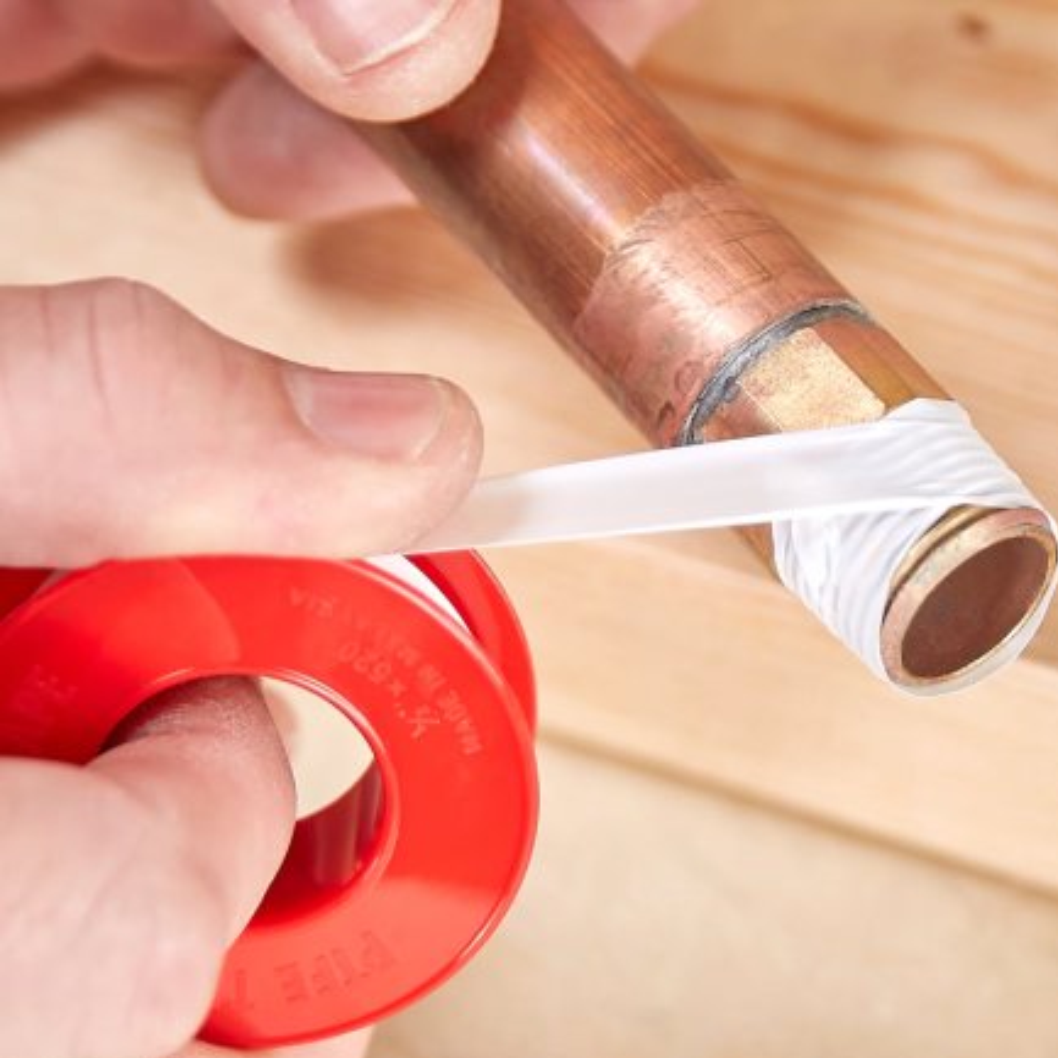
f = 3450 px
How far from the camera would you say the copper pipe threaded end near 966,594 is? Measure in inches.

12.8 inches.

